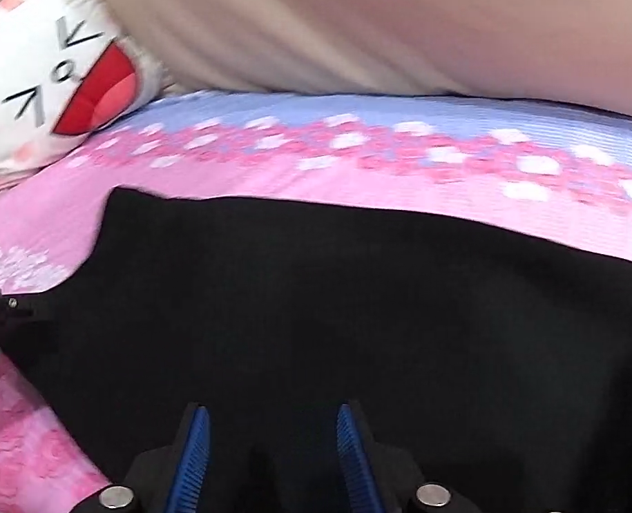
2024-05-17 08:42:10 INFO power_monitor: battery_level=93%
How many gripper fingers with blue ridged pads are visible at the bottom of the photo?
There are two.
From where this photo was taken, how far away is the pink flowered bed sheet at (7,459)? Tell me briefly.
Approximately 7 inches.
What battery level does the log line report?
The log line reports a battery level of 93%.
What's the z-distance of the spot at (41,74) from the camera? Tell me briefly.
Roughly 20 inches.
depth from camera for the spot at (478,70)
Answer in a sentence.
The spot at (478,70) sits about 16 inches away.
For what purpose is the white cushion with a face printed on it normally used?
It is normally used to support the head or body comfortably while a person rests.
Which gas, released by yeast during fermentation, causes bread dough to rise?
Carbon dioxide released by the yeast causes bread dough to rise.
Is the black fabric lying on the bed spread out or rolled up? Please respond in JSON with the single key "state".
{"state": "spread out"}
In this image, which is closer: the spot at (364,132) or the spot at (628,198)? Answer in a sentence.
It looks like the spot at (628,198) is nearer.
